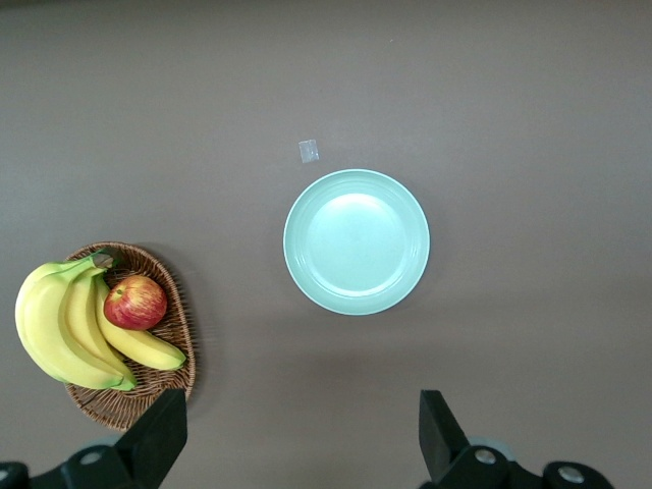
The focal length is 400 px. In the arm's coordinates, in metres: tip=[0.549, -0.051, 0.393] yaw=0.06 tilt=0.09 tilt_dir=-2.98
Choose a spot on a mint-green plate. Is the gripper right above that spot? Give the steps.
Mint-green plate: at (357, 236)
Where the gripper would land: (347, 266)
Gap right in the picture ≈ 0.013 m
Gap up in the picture ≈ 0.041 m
Picture right, in the arm's axes = (cos(yaw), sin(yaw)) = (cos(0.06), sin(0.06)) = (0.998, 0.060)
Picture up, in the arm's axes = (-sin(yaw), cos(yaw)) = (-0.060, 0.998)
Move = gap right × picture right + gap up × picture up = 0.013 × (0.998, 0.060) + 0.041 × (-0.060, 0.998) = (0.011, 0.042) m
Target = tip + move = (0.549, -0.051) + (0.011, 0.042) = (0.560, -0.009) m
Length of the move = √(0.011² + 0.042²) = 0.043 m
Lined up (within 0.02 m)? 0.043 ≥ 0.02, so no
